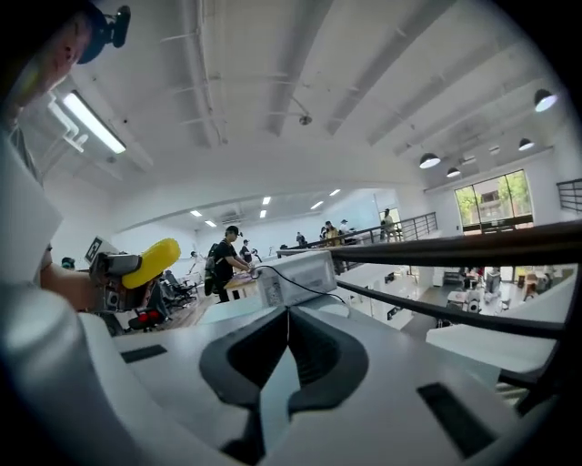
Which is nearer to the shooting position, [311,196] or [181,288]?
[181,288]

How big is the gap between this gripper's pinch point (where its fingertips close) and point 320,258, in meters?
0.633

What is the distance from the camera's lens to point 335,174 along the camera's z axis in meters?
2.998

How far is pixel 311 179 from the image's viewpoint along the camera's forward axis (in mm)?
2809

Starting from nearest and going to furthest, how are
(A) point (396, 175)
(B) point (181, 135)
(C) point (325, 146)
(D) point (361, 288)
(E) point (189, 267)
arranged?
(D) point (361, 288) → (B) point (181, 135) → (C) point (325, 146) → (A) point (396, 175) → (E) point (189, 267)

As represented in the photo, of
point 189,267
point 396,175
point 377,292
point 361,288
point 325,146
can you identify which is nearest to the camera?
point 377,292

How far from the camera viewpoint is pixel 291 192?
2.739m

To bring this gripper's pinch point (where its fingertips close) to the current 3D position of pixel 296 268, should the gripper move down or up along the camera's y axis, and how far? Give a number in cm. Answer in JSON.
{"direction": "down", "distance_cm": 10.6}

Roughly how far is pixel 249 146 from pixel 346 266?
11.505 ft

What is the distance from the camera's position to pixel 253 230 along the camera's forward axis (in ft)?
16.137

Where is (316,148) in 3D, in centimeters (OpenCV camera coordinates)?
(60.9, -208.1, 293.2)

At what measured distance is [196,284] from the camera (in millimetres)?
4310

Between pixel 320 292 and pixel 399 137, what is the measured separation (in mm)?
4974

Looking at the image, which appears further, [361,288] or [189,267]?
[189,267]

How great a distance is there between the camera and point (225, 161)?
2.355m

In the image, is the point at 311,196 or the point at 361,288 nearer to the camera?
the point at 361,288

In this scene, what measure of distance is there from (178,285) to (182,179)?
117.21 inches

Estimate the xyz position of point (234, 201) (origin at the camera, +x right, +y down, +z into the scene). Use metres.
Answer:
(-1.083, -0.650, 2.449)

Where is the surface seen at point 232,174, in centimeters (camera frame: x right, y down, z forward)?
(-112.7, -117.7, 237.8)

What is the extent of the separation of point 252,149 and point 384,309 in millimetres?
4883

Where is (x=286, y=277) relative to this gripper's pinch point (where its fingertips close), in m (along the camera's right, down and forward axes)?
(-0.015, 0.146, 0.539)

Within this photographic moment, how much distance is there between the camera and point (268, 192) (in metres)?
2.540

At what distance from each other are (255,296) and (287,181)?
7.515 ft

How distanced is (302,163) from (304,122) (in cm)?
106.5

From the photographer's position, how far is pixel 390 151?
3700mm

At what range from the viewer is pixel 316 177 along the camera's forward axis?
2.854 m

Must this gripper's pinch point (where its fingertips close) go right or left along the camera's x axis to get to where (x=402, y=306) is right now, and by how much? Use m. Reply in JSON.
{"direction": "right", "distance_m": 0.410}
